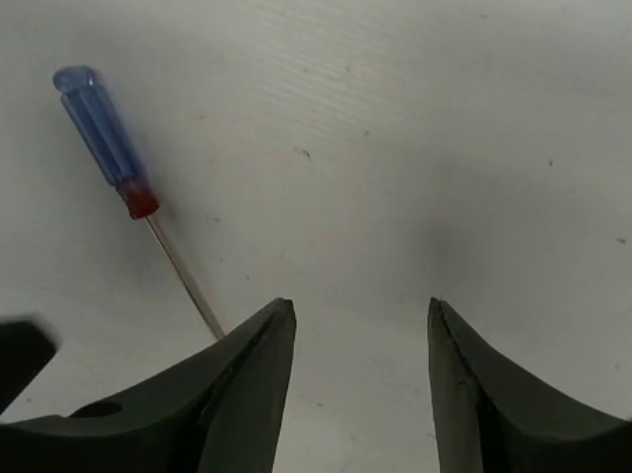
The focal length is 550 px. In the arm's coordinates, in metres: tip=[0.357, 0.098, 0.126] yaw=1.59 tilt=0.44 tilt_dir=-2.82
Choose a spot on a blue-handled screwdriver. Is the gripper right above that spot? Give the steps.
Blue-handled screwdriver: at (87, 103)
Where the gripper would land: (404, 175)
Error right in the image ≈ -0.144 m
Error up in the image ≈ 0.030 m
Image right, in the arm's axes = (cos(yaw), sin(yaw)) = (cos(1.59), sin(1.59)) = (-0.019, 1.000)
Image up, in the arm's axes = (-sin(yaw), cos(yaw)) = (-1.000, -0.019)
Move = error right × image right + error up × image up = -0.144 × (-0.019, 1.000) + 0.030 × (-1.000, -0.019) = (-0.027, -0.145) m
Target = tip + move = (0.357, 0.098) + (-0.027, -0.145) = (0.330, -0.047) m
Distance to move = √((-0.027)² + (-0.145)²) = 0.147 m
Lined up (within 0.02 m)? 0.147 ≥ 0.02, so no
